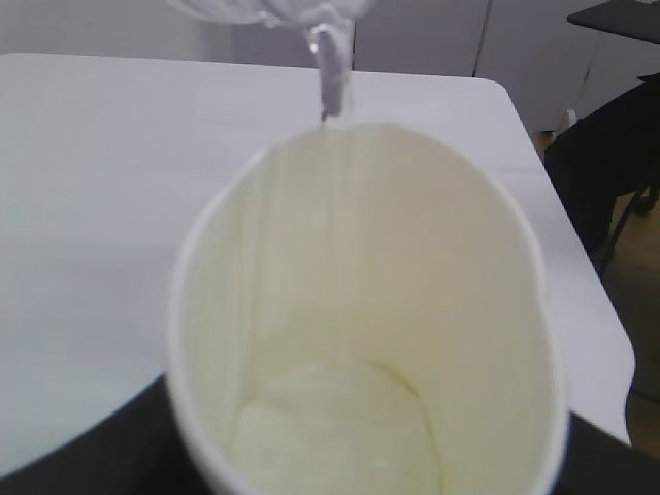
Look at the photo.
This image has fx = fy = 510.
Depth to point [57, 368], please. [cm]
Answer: 27.0
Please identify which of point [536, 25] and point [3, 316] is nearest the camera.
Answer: point [3, 316]
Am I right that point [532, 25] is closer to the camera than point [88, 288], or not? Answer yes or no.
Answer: No
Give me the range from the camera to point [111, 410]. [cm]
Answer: 25.2
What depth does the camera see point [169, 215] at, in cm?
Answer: 37.5
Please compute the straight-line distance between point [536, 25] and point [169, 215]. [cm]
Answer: 157.4
